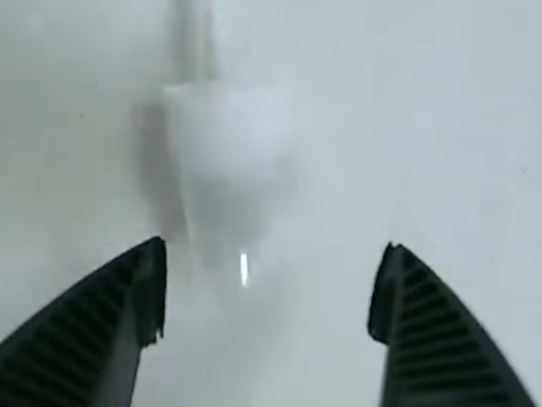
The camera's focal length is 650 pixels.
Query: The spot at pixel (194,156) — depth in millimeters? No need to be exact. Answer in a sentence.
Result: The camera sees the spot at pixel (194,156) at a depth of 140 millimetres.
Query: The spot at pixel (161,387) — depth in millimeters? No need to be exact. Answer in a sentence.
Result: The camera sees the spot at pixel (161,387) at a depth of 156 millimetres.
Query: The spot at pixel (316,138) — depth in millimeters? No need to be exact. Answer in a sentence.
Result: The camera sees the spot at pixel (316,138) at a depth of 143 millimetres.
